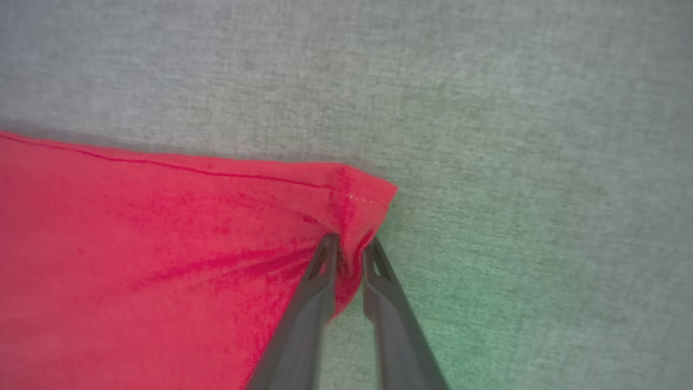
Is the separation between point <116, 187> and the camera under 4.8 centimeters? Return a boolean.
false

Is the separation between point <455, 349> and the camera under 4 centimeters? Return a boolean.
false

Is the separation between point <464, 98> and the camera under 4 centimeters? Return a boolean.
false

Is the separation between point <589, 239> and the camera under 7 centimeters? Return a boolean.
false

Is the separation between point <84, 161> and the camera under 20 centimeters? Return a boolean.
true

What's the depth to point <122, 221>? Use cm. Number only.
10.2

